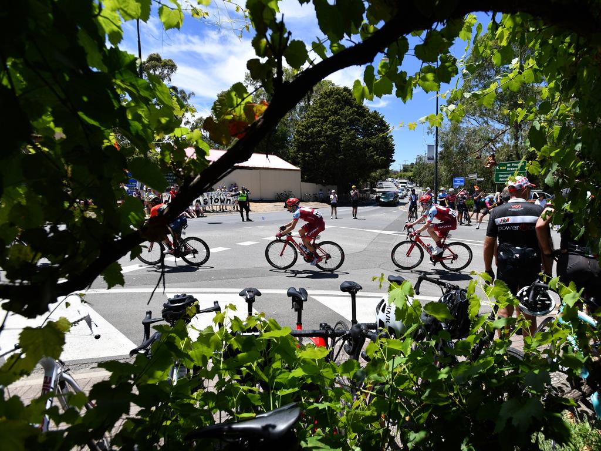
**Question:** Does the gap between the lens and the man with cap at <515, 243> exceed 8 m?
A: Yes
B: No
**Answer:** B

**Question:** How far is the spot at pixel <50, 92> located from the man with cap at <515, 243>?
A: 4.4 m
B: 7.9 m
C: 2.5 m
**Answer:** A

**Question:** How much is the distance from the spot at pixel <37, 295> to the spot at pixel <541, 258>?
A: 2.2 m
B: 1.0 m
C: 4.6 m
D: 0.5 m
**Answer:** C

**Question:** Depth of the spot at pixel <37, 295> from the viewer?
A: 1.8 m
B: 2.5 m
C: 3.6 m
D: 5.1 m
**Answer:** A

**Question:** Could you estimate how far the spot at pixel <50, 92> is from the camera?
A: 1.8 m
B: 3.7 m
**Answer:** A

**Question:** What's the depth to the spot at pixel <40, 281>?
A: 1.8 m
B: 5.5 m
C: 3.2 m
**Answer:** A

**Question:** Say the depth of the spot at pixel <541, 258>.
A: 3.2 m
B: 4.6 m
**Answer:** B

